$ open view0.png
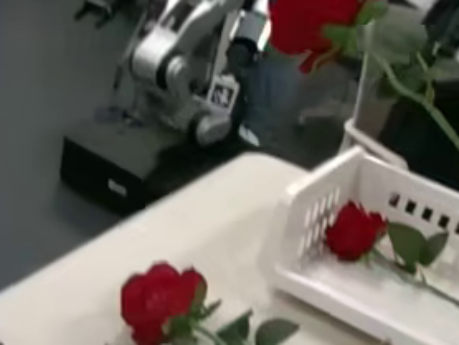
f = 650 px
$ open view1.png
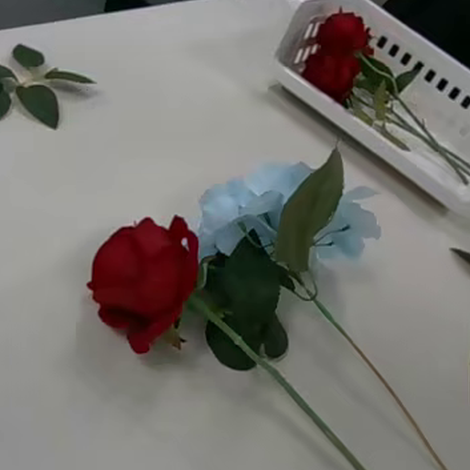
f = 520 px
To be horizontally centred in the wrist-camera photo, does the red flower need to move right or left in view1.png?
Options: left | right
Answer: left
